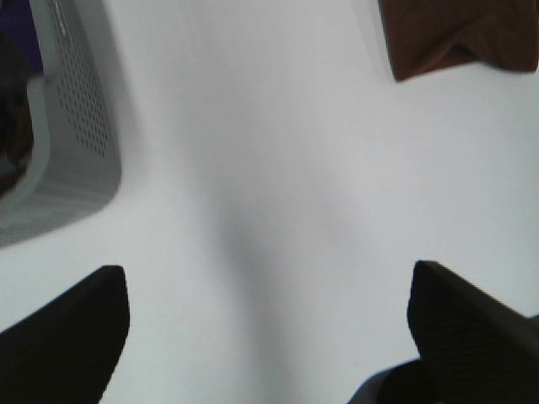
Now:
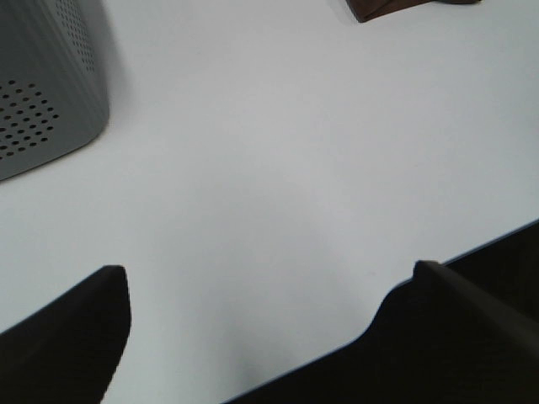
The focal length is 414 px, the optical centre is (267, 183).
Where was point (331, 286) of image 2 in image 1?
[320, 381]
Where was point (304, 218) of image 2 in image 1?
[305, 314]
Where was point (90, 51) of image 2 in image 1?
[99, 103]
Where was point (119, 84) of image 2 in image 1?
[130, 134]
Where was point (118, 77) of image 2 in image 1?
[128, 125]
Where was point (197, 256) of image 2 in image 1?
[208, 342]
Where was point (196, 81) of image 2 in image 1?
[213, 141]
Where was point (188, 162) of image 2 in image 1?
[202, 242]
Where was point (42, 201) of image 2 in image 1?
[61, 271]
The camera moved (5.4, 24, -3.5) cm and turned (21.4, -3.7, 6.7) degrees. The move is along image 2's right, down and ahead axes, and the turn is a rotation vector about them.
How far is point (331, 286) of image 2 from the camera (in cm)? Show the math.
Match in image 1: (320, 381)
Lens distortion: small
Without the rotation = (320, 381) rotated by (-21.4, 3.7, -6.7) degrees = (411, 618)
Shift in y = 618 - 286 = 332 px
Pixels from centre = 618 - 183 = 435 px
Depth = (focal length * move down - pixels from centre * move ahead) / shift = (414 * 24 - 435 * (-3.5)) / 332 = (9936 - (-1522.5)) / 332 = 11458.5 / 332 = 34.5 cm
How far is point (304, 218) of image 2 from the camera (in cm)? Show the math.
Match in image 1: (305, 314)
Lens distortion: small
Without the rotation = (305, 314) rotated by (-21.4, 3.7, -6.7) degrees = (373, 511)
Shift in y = 511 - 218 = 293 px
Pixels from centre = 511 - 183 = 328 px
Depth = (focal length * move down - pixels from centre * move ahead) / shift = (414 * 24 - 328 * (-3.5)) / 293 = (9936 - (-1148)) / 293 = 11084 / 293 = 37.8 cm
